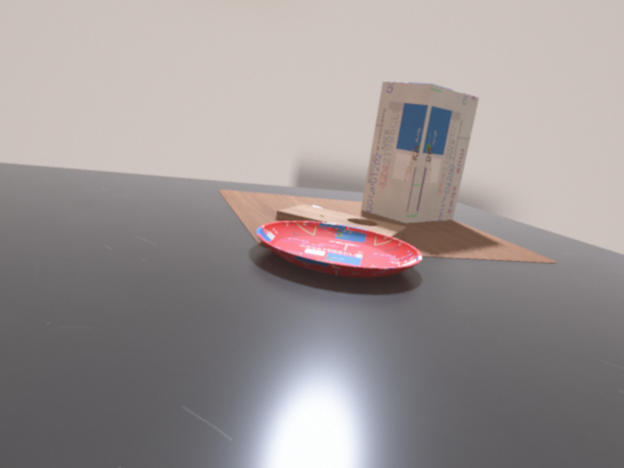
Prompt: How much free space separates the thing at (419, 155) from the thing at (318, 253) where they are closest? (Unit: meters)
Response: roughly 0.188 m

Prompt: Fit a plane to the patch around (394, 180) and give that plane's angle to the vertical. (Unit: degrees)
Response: roughly 0°

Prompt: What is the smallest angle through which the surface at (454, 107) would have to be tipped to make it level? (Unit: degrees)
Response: roughly 90°

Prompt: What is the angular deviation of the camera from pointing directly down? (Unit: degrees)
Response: roughly 77°

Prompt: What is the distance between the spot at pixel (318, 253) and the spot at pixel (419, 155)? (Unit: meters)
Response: roughly 0.308 m

